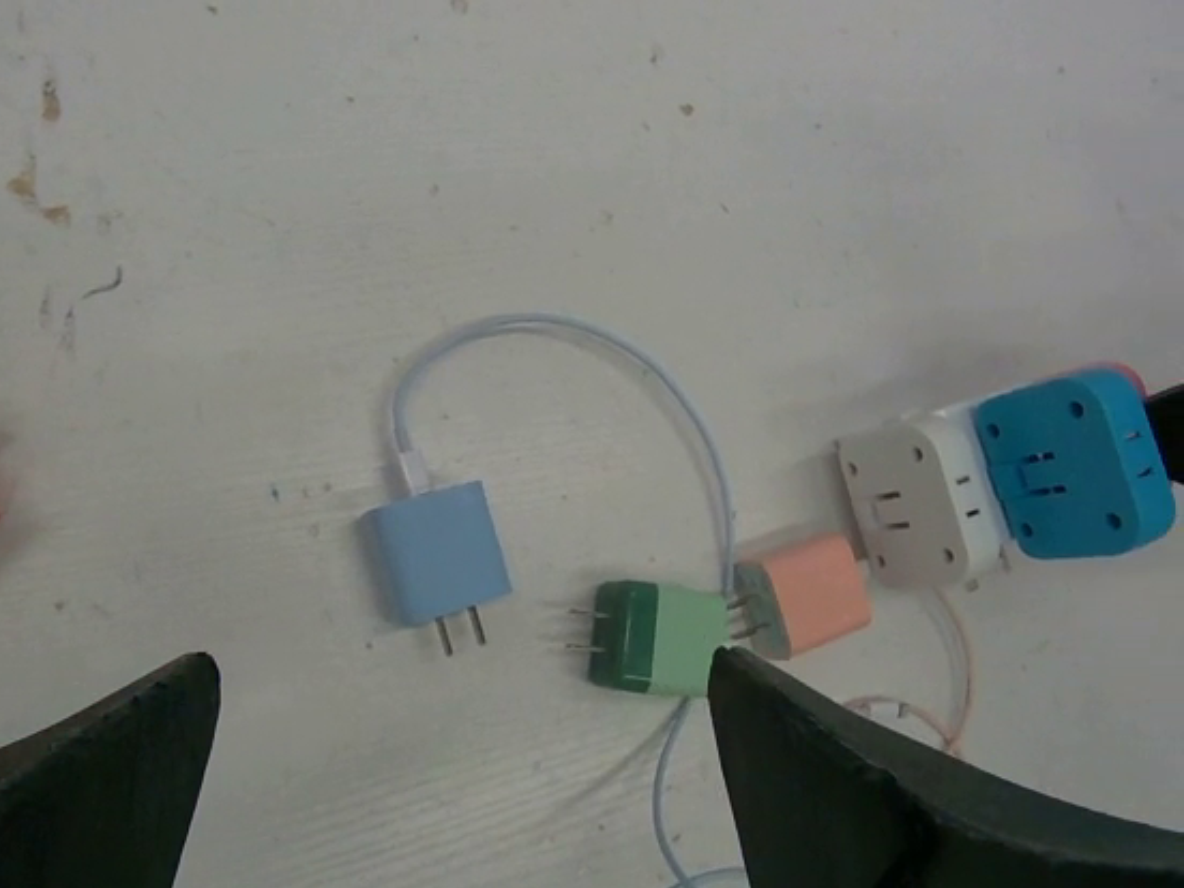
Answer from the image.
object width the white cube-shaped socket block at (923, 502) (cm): 5.5
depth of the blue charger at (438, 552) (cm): 28.3
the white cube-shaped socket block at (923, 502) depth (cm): 31.9
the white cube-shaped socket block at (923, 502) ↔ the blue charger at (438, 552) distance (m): 0.187
